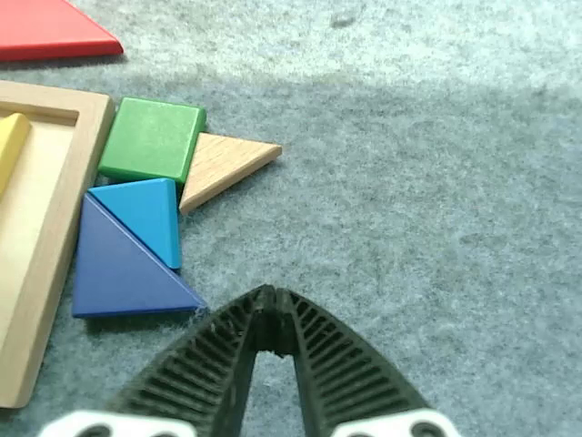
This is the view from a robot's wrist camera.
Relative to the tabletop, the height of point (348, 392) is 7.0 centimeters.
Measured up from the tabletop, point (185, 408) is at 7.2 centimeters.
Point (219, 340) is 5.7 centimeters above the tabletop.
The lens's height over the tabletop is 16.1 centimeters.
